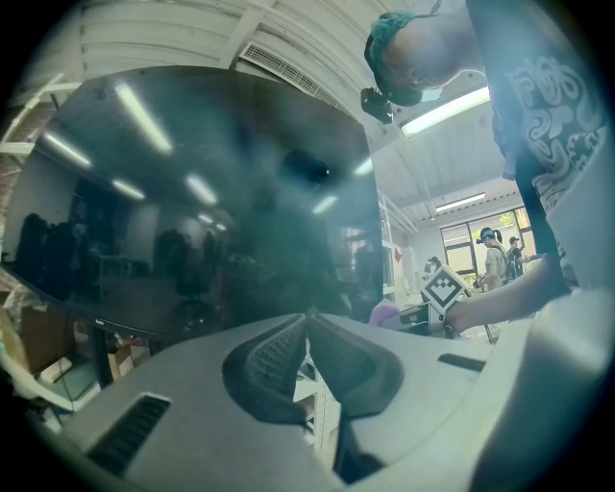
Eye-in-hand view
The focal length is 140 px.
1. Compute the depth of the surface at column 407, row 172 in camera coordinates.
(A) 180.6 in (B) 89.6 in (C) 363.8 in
(B)
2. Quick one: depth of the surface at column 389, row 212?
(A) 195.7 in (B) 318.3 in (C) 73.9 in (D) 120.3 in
(D)
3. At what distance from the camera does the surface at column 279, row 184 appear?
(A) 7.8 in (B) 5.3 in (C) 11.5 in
(C)
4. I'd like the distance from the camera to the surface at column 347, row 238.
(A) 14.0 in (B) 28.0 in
(A)
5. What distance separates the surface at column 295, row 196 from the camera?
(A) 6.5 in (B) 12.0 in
(B)
